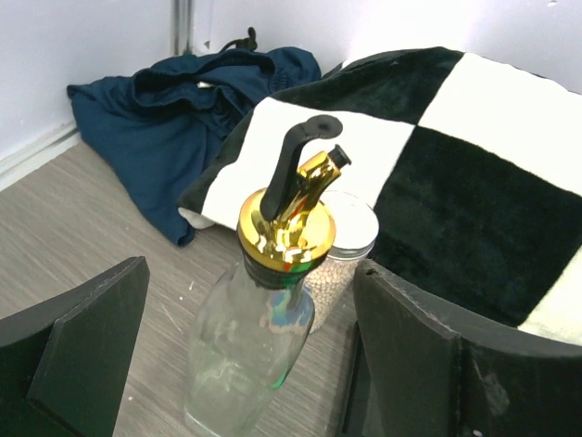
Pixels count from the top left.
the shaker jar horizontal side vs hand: right
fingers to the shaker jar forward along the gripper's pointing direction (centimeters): 8.4
